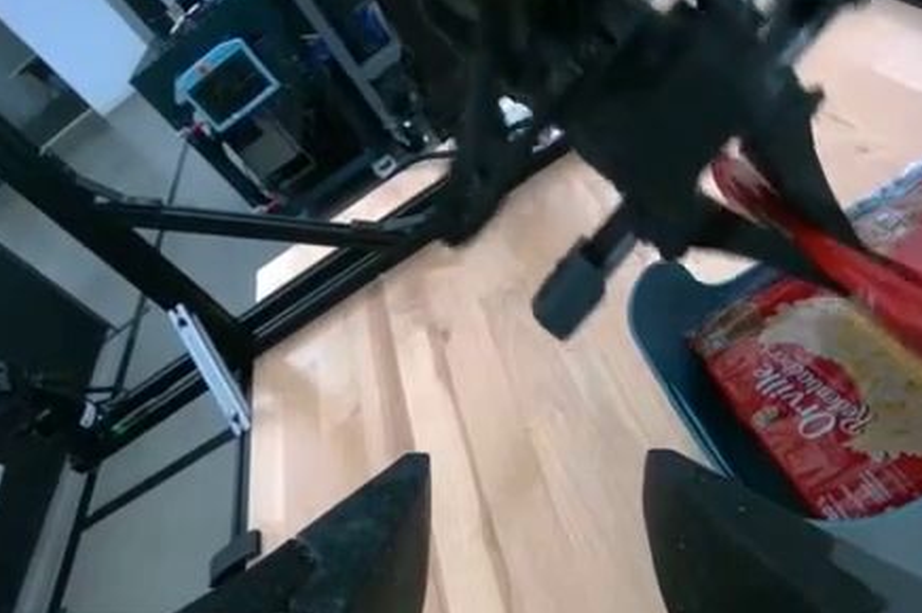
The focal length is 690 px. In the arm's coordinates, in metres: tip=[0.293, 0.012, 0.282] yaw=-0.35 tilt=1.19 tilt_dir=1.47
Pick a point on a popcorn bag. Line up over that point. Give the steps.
Popcorn bag: pixel (872, 430)
Going straight down, the gripper lands: below the picture
Error right in the picture ≈ 0.065 m
Error up in the picture ≈ 0.127 m
Picture right, in the arm's axes = (cos(yaw), sin(yaw)) = (cos(-0.35), sin(-0.35)) = (0.939, -0.343)
Picture up, in the arm's axes = (-sin(yaw), cos(yaw)) = (0.343, 0.939)
Move = error right × picture right + error up × picture up = 0.065 × (0.939, -0.343) + 0.127 × (0.343, 0.939) = (0.105, 0.097) m
New position = tip + move = (0.293, 0.012) + (0.105, 0.097) = (0.398, 0.109) m
Distance to move = √(0.105² + 0.097²) = 0.143 m
Lined up to begin with (within 0.02 m)? 0.143 ≥ 0.02, so no
